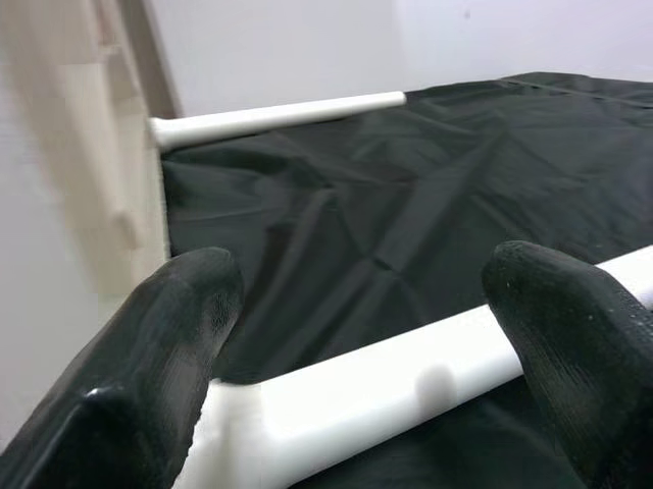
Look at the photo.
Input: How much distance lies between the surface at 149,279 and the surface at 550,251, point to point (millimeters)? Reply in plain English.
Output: That's roughly 79 millimeters.
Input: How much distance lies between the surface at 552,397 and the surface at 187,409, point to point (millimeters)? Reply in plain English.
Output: That's roughly 65 millimeters.
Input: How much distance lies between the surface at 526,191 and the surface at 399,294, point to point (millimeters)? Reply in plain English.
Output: That's roughly 211 millimeters.
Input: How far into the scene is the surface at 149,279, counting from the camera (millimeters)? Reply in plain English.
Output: 75 millimeters or so.
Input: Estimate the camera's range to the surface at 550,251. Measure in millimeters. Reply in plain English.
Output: Maybe 85 millimeters.
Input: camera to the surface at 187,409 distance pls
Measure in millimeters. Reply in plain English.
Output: Close to 67 millimeters.
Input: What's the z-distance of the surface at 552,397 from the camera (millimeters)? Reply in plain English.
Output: It's 76 millimeters away.
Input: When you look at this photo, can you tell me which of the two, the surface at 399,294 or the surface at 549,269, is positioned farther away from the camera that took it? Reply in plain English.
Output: The surface at 399,294 is further away.
